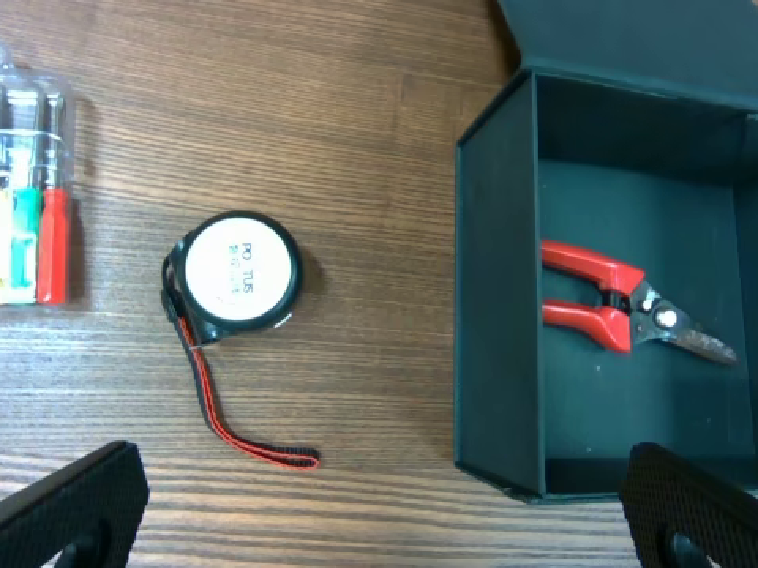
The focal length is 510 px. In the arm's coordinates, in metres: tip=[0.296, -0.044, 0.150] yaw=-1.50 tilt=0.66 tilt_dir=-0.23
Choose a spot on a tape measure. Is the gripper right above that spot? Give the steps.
Tape measure: at (234, 262)
Going straight down, the gripper lands at: (309, 408)
Gap right in the picture ≈ -0.038 m
Gap up in the picture ≈ 0.063 m
Picture right, in the arm's axes = (cos(yaw), sin(yaw)) = (cos(-1.50), sin(-1.50)) = (0.071, -0.997)
Picture up, in the arm's axes = (-sin(yaw), cos(yaw)) = (0.997, 0.071)
Move = gap right × picture right + gap up × picture up = -0.038 × (0.071, -0.997) + 0.063 × (0.997, 0.071) = (0.060, 0.042) m
Target = tip + move = (0.296, -0.044) + (0.060, 0.042) = (0.356, -0.002) m
Length of the move = √(0.060² + 0.042²) = 0.073 m
Lined up (within 0.02 m)? 0.073 ≥ 0.02, so no
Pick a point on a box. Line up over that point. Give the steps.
Box: at (662, 150)
Going straight down, the gripper lands at: (309, 408)
Gap right in the picture ≈ 0.191 m
Gap up in the picture ≈ 0.144 m
Picture right, in the arm's axes = (cos(yaw), sin(yaw)) = (cos(-1.50), sin(-1.50)) = (0.071, -0.997)
Picture up, in the arm's axes = (-sin(yaw), cos(yaw)) = (0.997, 0.071)
Move = gap right × picture right + gap up × picture up = 0.191 × (0.071, -0.997) + 0.144 × (0.997, 0.071) = (0.157, -0.180) m
Target = tip + move = (0.296, -0.044) + (0.157, -0.180) = (0.453, -0.224) m
Length of the move = √(0.157² + (-0.180)²) = 0.239 m
Already lined up (within 0.02 m)? 0.239 ≥ 0.02, so no
